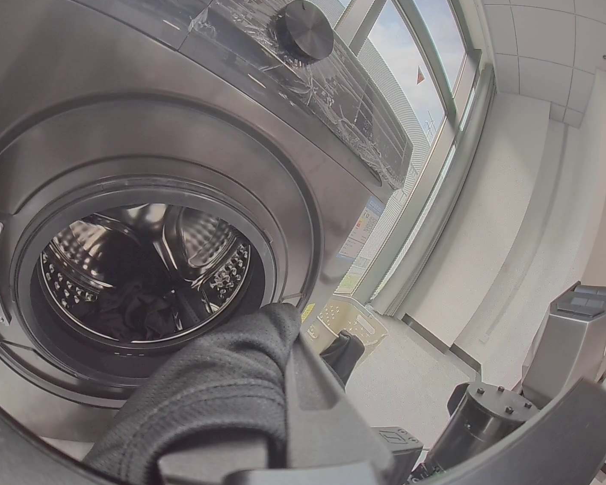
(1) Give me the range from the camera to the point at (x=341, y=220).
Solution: 31.9 cm
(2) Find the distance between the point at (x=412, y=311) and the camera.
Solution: 221.5 cm
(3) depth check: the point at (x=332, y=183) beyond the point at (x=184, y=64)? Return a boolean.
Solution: true
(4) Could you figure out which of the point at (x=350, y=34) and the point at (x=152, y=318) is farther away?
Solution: the point at (x=350, y=34)
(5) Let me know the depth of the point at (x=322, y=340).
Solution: 68.2 cm
